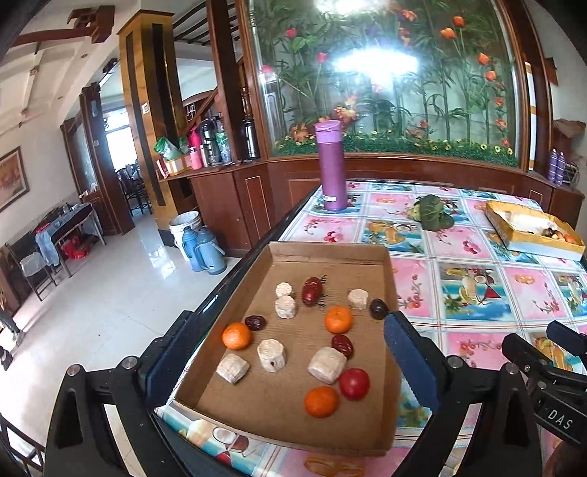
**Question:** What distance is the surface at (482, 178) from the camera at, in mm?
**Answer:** 1032 millimeters

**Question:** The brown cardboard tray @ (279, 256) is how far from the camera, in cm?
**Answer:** 41.8 centimeters

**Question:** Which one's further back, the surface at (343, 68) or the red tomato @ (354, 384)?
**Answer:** The surface at (343, 68)

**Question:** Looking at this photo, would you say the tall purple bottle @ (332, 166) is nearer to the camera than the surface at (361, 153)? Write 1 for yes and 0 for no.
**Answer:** 1

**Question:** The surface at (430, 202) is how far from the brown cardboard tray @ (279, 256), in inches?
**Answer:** 13.5 inches

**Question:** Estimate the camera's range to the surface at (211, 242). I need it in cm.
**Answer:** 162.0 centimeters

